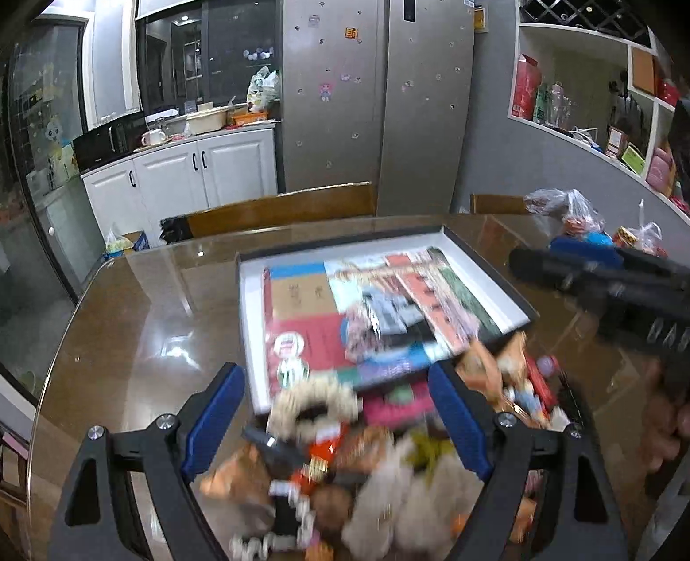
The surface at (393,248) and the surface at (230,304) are 9.3 inches apart.
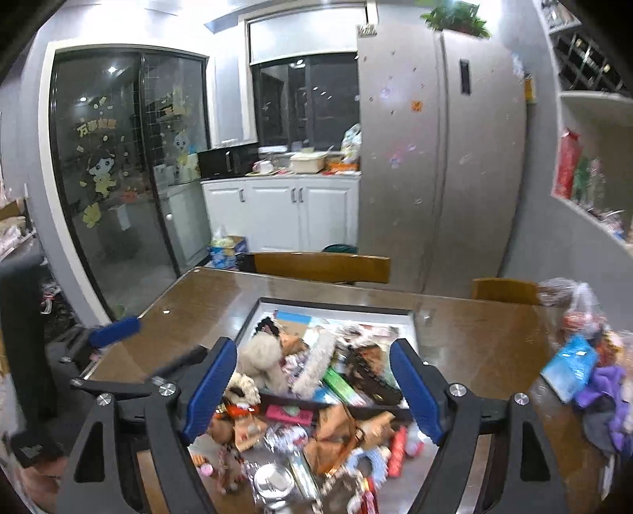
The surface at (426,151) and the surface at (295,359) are 43.6 inches apart.
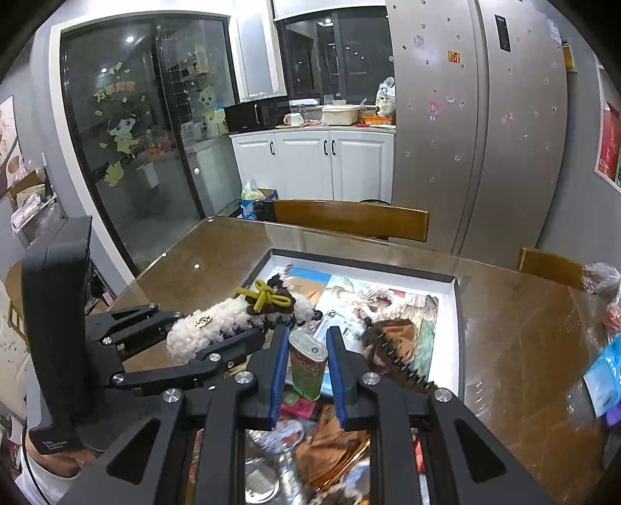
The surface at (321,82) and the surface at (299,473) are 88.0 inches apart.
